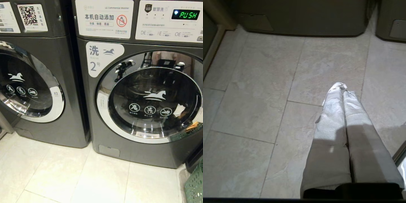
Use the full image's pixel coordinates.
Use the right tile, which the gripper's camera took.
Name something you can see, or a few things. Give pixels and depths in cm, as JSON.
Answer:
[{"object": "floor tiles", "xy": [257, 113], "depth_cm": 93.9}]

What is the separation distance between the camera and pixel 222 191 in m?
0.848

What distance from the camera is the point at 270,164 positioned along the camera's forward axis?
2.742 feet

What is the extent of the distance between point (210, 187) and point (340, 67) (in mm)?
820

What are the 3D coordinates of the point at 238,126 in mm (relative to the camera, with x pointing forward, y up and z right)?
(941, -122, -320)

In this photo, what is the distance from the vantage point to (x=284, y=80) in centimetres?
96.4

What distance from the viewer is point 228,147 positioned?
91.5cm

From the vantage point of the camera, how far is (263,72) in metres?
1.012

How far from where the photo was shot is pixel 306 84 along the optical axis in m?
0.927

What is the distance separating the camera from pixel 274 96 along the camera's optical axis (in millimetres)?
947

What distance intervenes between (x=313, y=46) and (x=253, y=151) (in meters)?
0.611

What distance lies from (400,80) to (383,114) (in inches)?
7.35

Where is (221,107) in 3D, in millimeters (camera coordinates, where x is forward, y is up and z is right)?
(1001, -34, -426)

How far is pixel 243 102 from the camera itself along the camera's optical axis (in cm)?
97.9

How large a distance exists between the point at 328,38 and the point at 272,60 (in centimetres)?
32.4

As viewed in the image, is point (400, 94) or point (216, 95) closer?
point (400, 94)
